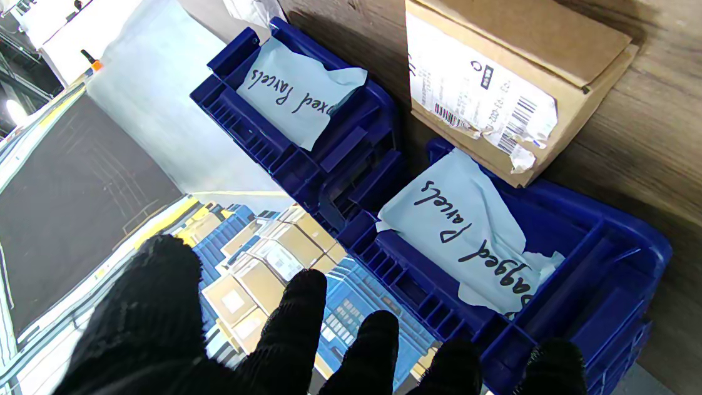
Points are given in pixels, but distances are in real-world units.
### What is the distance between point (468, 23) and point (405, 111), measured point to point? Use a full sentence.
The segment joining point (468, 23) and point (405, 111) has a length of 7.3 inches.

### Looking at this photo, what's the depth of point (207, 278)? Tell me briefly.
The image puts point (207, 278) at a depth of 23.7 inches.

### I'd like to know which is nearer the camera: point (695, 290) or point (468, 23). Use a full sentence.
Of point (468, 23) and point (695, 290), the one nearer the lens is point (468, 23).

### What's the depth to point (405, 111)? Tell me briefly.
Looking through the camera, point (405, 111) is about 13.7 inches away.

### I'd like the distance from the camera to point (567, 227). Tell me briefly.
The depth of point (567, 227) is 9.2 inches.

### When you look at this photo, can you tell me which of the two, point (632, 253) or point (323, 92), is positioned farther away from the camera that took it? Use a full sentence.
Comparing point (632, 253) with point (323, 92), the object at greater depth is point (323, 92).

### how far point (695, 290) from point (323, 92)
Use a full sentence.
The vector from point (695, 290) to point (323, 92) has a length of 13.4 inches.

